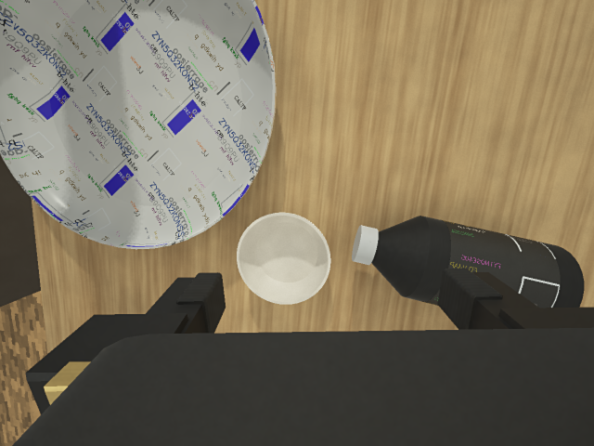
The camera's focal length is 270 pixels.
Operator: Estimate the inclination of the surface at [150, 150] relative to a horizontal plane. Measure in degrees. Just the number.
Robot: 0
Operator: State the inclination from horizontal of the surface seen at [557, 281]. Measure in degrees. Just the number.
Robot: 23
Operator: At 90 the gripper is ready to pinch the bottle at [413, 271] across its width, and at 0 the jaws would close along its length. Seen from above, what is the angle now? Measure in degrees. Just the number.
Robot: 13
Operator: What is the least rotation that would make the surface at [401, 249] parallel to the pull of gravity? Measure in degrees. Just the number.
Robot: 50
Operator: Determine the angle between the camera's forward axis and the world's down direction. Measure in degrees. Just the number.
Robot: 13
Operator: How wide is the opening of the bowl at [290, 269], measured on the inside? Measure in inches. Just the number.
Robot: 3.1
